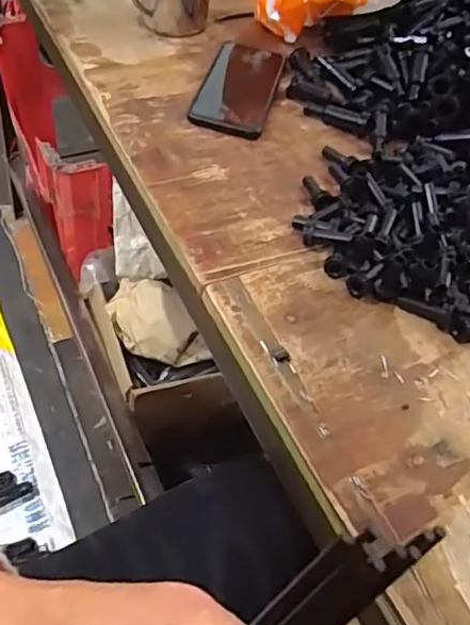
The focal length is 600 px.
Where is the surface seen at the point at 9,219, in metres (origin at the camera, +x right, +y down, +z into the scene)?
(-0.528, -0.216, 1.359)

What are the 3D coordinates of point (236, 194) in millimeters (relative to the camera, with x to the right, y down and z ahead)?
(1, -102, 512)

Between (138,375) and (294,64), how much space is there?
55.9 cm

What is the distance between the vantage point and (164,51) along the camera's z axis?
2.080 feet

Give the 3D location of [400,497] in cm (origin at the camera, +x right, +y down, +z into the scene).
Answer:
(9.6, 10.7, 38.0)

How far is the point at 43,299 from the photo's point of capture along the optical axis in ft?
4.111

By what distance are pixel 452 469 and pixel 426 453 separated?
17 millimetres

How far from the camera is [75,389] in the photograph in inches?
45.62

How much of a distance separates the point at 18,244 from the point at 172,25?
32.35 inches

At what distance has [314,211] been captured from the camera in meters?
0.510

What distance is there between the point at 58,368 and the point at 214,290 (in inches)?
31.89

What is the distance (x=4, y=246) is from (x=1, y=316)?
19.2 centimetres

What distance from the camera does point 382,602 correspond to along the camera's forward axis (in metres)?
0.349

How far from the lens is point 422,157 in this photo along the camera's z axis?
1.841ft

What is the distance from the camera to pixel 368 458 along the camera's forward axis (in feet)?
1.287

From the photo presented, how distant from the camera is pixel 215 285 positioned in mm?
450

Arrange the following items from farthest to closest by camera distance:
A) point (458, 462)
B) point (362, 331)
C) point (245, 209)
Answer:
point (245, 209) > point (362, 331) > point (458, 462)

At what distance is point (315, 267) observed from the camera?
47.9 centimetres

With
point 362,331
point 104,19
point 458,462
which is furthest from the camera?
point 104,19

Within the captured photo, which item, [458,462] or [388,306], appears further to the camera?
[388,306]

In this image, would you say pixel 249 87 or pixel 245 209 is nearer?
pixel 245 209

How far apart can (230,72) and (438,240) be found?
371mm

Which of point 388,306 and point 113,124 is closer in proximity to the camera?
point 388,306
